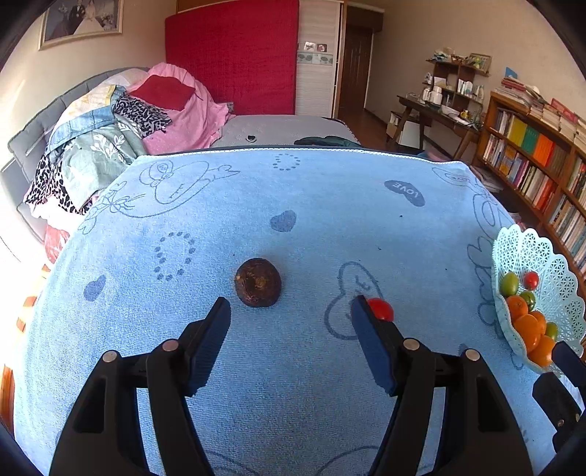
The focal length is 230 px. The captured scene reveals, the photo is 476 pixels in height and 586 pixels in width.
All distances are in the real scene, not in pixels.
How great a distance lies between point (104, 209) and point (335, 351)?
0.38m

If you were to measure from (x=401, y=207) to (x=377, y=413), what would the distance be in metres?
0.27

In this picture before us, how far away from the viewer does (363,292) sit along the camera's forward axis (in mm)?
202

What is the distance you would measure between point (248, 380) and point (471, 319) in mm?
227

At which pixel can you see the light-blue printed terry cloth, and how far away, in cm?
(330, 227), 26.3 cm

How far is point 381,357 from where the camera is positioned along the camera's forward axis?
0.07 meters

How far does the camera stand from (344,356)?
15.8cm

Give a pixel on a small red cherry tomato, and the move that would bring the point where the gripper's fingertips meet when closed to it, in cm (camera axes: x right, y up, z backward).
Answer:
(381, 308), offset (7.3, -1.9, -3.4)

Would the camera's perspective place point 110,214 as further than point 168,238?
Yes

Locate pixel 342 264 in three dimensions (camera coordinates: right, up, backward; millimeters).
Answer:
(52, -23, -225)

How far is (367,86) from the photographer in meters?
4.18

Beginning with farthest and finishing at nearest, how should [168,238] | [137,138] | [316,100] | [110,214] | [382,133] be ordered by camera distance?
[382,133], [316,100], [137,138], [110,214], [168,238]

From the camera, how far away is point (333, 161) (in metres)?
0.40

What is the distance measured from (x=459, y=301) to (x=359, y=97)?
560.7 centimetres

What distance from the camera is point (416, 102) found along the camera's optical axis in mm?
1668

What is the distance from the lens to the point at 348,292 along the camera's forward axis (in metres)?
0.20

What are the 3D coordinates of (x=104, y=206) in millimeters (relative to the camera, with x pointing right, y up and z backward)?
(-302, 57, -270)

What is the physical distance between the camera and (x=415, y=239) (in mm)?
253

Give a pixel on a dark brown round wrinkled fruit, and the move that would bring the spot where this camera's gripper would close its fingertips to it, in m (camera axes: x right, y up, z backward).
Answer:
(257,282), offset (-0.027, 0.002, -0.049)

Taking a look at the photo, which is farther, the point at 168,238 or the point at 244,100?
the point at 244,100
